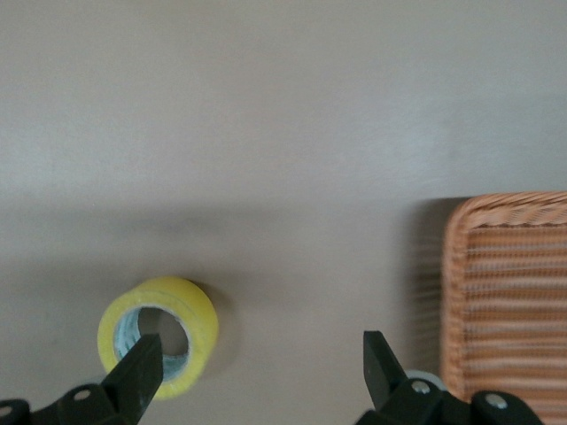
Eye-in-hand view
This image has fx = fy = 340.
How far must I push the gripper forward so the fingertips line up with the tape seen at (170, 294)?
4.8 in.

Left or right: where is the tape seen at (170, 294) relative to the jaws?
Left.

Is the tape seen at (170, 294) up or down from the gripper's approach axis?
Down.

